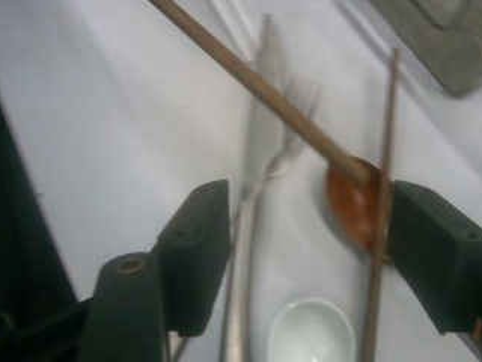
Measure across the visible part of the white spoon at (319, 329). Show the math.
Real size ≈ 4.0 cm
Endpoints: (270, 329), (353, 329)
Apparent size = 353 - 270 = 83 px
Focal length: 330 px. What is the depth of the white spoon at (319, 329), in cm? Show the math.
Depth = focal length * real size / apparent size = 330 * 4.0 / 83 = 15.9 cm
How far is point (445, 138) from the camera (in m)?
0.213
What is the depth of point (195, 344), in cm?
17.1
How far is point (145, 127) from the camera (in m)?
0.210
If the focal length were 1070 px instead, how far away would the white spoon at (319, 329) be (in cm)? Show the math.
Depth = focal length * real size / apparent size = 1070 * 4.0 / 83 = 51.6 cm
